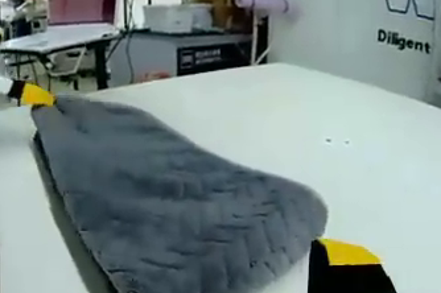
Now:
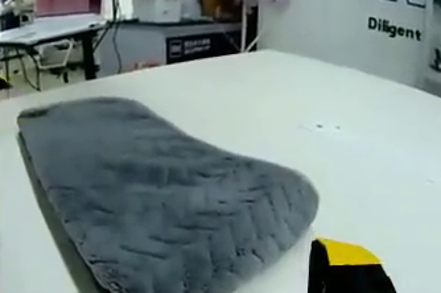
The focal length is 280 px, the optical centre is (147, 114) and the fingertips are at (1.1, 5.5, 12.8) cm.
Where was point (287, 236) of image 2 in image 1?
[296, 250]
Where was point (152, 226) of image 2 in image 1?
[169, 238]
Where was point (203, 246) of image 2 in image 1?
[219, 258]
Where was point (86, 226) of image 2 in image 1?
[103, 235]
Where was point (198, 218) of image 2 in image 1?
[214, 231]
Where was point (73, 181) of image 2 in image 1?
[89, 190]
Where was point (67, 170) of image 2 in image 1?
[84, 179]
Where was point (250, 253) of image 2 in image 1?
[263, 266]
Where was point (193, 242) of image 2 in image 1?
[209, 254]
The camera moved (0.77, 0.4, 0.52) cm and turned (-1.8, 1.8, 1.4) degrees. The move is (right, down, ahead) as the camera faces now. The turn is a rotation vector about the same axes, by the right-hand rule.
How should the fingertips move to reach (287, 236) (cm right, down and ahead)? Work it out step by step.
In image 1: (296, 250)
Lens distortion: too large to triangulate
Depth by eye ≈ 15.8 cm
Right of the camera ≈ 9.3 cm
Down from the camera ≈ 8.2 cm
From the fingertips = (right, down, depth) - fingertips = (9.3, 8.2, 15.8) - (1.1, 5.5, 12.8) = (8.2, 2.7, 3.0) cm
Between the fingers? no
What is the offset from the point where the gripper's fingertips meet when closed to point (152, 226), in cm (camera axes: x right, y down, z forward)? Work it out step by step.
In image 1: (169, 238)
Lens distortion: too large to triangulate
Depth by eye ≈ 16.5 cm
Right of the camera ≈ 0.3 cm
Down from the camera ≈ 7.0 cm
From the fingertips = (right, down, depth) - fingertips = (0.3, 7.0, 16.5) - (1.1, 5.5, 12.8) = (-0.8, 1.5, 3.7) cm
Between the fingers? no
